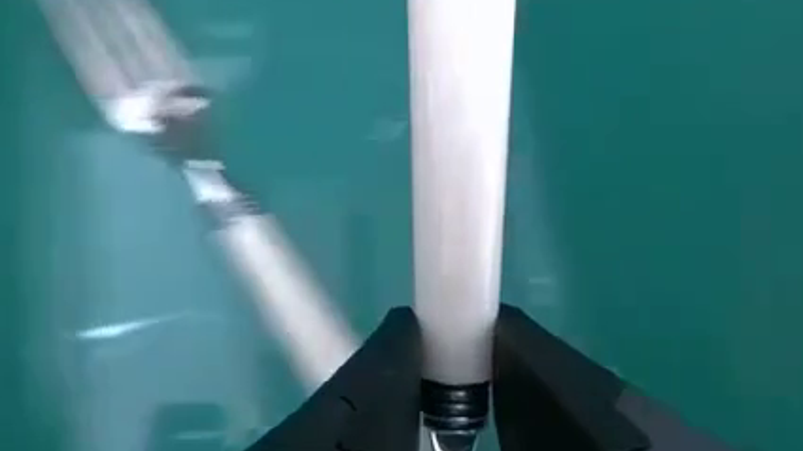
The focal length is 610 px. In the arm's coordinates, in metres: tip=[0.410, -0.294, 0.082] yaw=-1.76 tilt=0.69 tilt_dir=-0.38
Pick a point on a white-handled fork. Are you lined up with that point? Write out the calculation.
White-handled fork: pixel (463, 108)
Spot straight below the gripper: (462, 331)
Error right in the image ≈ -0.008 m
Error up in the image ≈ 0.025 m
Image right, in the arm's axes = (cos(yaw), sin(yaw)) = (cos(-1.76), sin(-1.76)) = (-0.188, -0.982)
Image up, in the arm's axes = (-sin(yaw), cos(yaw)) = (0.982, -0.188)
Move = error right × image right + error up × image up = -0.008 × (-0.188, -0.982) + 0.025 × (0.982, -0.188) = (0.026, 0.003) m
Target = tip + move = (0.410, -0.294) + (0.026, 0.003) = (0.436, -0.291) m
Distance to move = √(0.026² + 0.003²) = 0.026 m
Lined up (within 0.02 m)? 0.026 ≥ 0.02, so no
